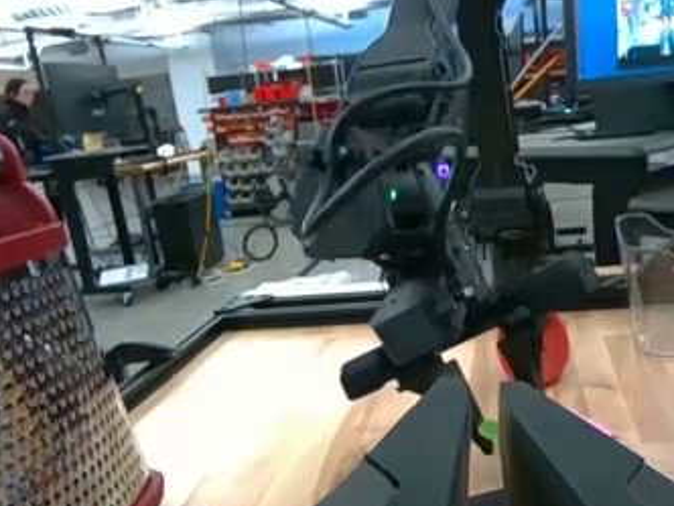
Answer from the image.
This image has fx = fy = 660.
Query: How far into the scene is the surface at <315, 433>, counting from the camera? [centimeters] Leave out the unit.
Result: 57.2
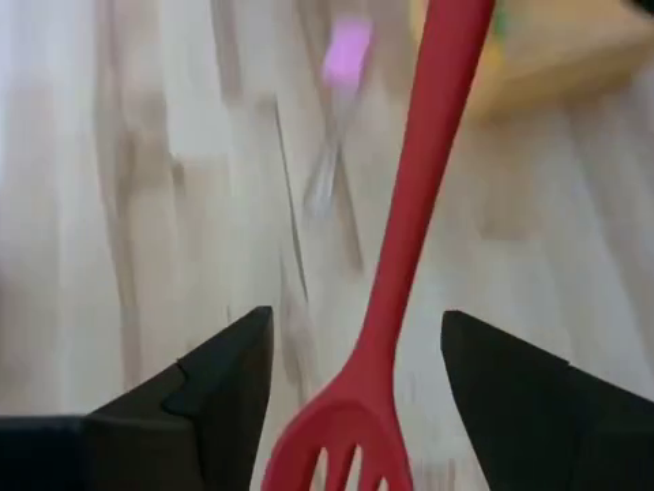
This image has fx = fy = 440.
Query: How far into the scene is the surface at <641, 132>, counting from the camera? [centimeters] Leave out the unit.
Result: 41.0
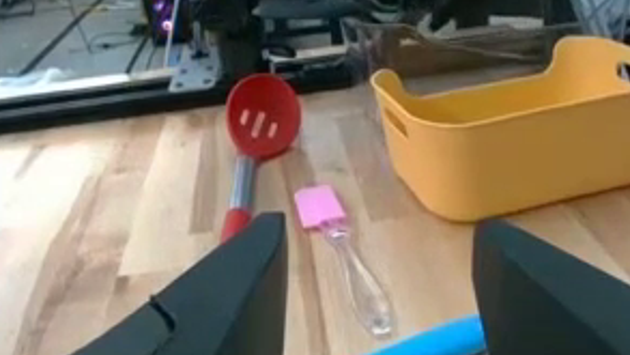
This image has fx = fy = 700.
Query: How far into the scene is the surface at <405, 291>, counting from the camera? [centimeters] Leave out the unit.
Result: 43.3
